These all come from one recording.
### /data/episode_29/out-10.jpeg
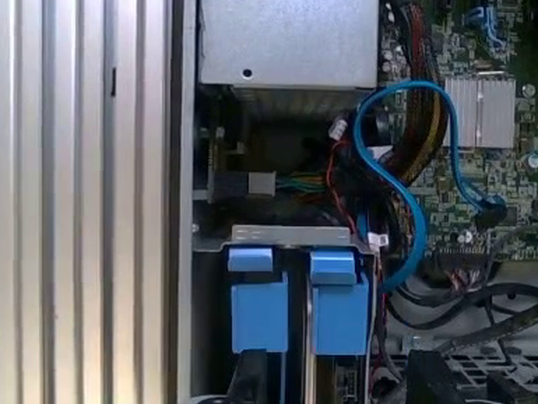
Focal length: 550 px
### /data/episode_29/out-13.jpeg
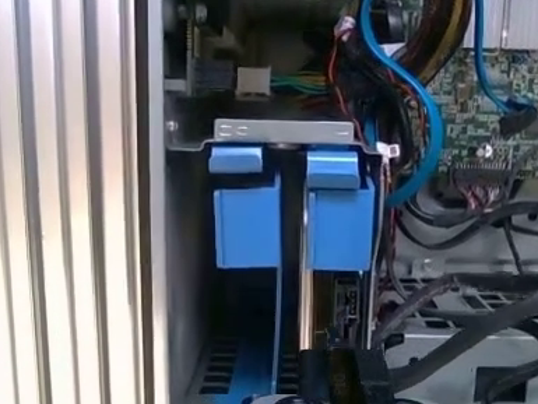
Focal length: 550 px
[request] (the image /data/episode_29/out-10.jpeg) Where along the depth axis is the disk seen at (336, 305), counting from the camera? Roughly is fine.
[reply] It's about 204 millimetres away.
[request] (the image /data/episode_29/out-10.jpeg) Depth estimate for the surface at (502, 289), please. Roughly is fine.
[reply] Somewhere near 341 millimetres.
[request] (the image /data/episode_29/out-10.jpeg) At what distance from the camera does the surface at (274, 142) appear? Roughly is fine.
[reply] Roughly 336 millimetres.
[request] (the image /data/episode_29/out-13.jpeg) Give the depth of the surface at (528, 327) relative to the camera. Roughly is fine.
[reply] About 241 millimetres from the camera.
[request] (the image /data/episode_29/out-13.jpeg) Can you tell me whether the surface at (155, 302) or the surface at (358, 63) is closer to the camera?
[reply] The surface at (155, 302) is nearer.
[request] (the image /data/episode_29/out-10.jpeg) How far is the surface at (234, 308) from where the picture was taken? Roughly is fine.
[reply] About 207 millimetres.
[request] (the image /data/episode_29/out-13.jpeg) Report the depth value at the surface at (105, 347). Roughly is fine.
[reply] Depth: 361 millimetres.
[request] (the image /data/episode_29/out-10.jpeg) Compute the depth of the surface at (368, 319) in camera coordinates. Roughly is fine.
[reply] It's about 209 millimetres away.
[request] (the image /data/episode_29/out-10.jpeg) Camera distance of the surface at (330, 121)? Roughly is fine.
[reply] The camera is 320 millimetres from the surface at (330, 121).
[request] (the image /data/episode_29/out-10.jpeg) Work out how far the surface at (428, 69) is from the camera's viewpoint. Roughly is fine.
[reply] 265 millimetres.
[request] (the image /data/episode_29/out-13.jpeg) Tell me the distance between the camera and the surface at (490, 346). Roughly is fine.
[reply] Estimated at 243 millimetres.
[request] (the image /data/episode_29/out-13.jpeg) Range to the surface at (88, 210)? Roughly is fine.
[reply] Somewhere near 344 millimetres.
